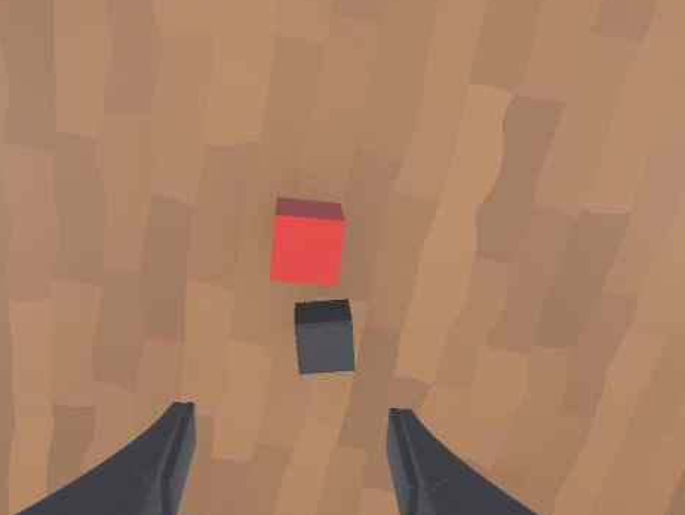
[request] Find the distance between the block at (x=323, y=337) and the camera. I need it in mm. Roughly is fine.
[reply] 240 mm
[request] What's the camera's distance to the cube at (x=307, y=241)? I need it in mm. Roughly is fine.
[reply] 223 mm
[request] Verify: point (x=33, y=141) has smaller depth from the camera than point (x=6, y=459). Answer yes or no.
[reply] yes
